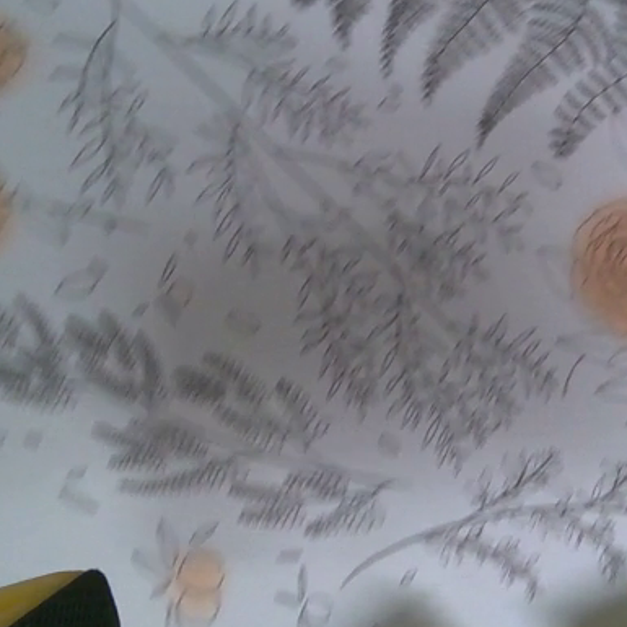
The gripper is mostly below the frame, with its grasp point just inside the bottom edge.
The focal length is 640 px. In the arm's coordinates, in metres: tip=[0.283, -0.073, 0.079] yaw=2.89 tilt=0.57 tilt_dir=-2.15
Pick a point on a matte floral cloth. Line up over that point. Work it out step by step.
Matte floral cloth: pixel (404, 300)
Going straight down, the gripper lands at: (366, 525)
Gap right in the picture ≈ 0.010 m
Gap up in the picture ≈ 0.057 m
Picture right, in the arm's axes = (cos(yaw), sin(yaw)) = (cos(2.89), sin(2.89)) = (-0.969, 0.249)
Picture up, in the arm's axes = (-sin(yaw), cos(yaw)) = (-0.249, -0.969)
Move = gap right · picture right + gap up · picture up = 0.010 · (-0.969, 0.249) + 0.057 · (-0.249, -0.969) = (-0.024, -0.053) m
New position = tip + move = (0.283, -0.073) + (-0.024, -0.053) = (0.259, -0.126) m
Distance to move = √((-0.024)² + (-0.053)²) = 0.058 m
Lined up before moving (within 0.02 m)? 0.058 ≥ 0.02, so no
